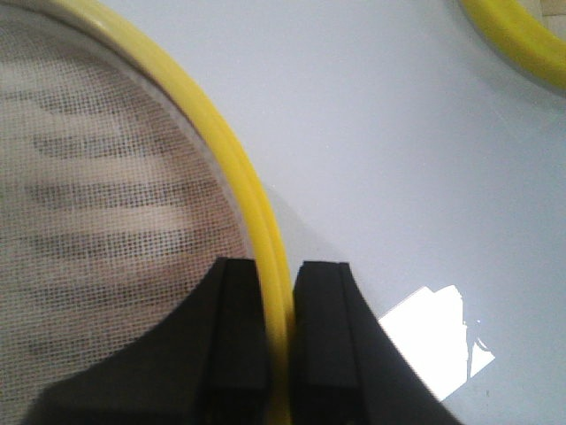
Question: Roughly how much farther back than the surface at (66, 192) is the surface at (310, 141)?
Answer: roughly 8.3 cm

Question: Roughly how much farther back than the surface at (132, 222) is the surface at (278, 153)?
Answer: roughly 8.1 cm

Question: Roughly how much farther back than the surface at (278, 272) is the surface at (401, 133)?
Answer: roughly 15.5 cm

